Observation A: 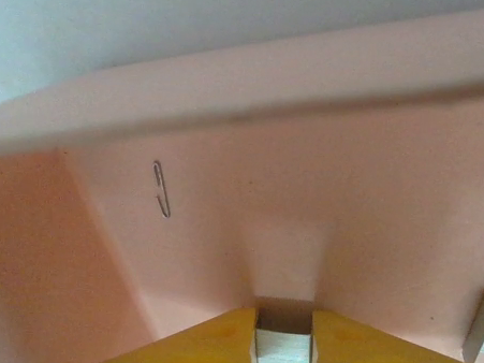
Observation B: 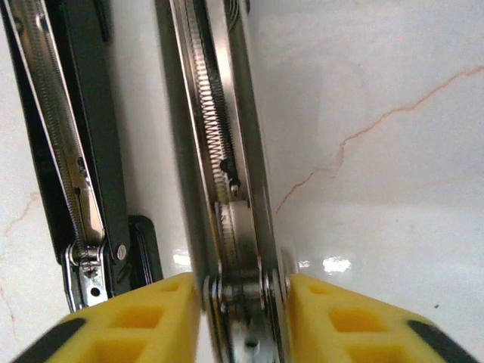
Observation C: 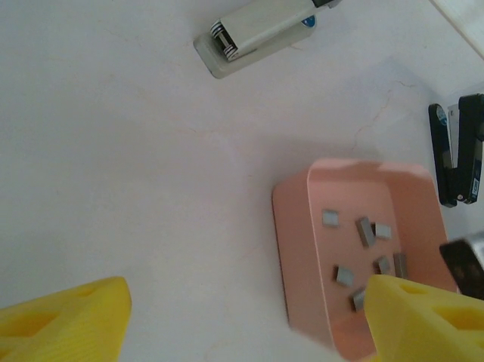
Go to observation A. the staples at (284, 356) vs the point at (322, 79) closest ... The point at (322, 79).
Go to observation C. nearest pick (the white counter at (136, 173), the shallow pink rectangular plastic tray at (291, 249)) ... The white counter.
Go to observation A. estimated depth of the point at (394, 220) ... 7 cm.
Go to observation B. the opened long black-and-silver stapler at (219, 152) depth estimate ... 9 cm.
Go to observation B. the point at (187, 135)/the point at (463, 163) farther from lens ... The point at (463, 163).
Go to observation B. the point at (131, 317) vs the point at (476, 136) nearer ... The point at (131, 317).
